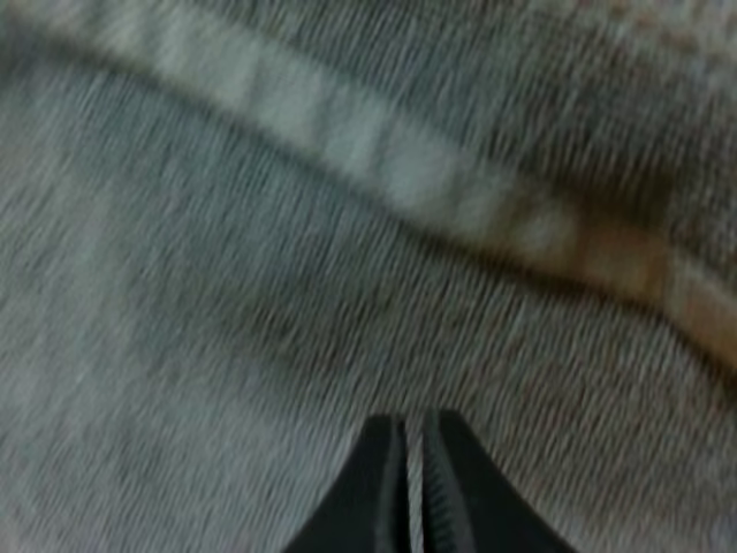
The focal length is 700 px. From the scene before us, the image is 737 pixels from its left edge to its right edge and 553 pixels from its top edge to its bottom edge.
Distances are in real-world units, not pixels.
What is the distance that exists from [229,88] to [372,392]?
0.271 ft

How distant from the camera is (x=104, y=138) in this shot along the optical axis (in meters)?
0.182

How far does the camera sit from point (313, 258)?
0.174 m

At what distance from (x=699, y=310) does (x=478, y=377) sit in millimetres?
51

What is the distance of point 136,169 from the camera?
181mm

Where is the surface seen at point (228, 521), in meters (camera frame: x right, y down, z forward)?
(-0.040, 0.063, 0.190)

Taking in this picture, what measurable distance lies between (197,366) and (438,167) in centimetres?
8.2

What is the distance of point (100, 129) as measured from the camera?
0.182 m

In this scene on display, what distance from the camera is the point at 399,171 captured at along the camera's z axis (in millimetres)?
165

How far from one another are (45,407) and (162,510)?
0.146ft

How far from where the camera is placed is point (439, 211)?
16.4 cm

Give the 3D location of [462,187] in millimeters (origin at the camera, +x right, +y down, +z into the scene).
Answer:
(20, -23, 162)

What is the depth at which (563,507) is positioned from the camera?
0.546 feet

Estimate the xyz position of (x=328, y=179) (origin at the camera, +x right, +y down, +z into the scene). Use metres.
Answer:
(-0.012, -0.026, 0.169)

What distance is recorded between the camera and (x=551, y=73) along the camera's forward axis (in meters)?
0.154

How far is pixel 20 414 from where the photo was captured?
0.202m

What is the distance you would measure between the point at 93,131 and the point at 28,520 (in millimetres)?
115

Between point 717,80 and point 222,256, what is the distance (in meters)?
0.120
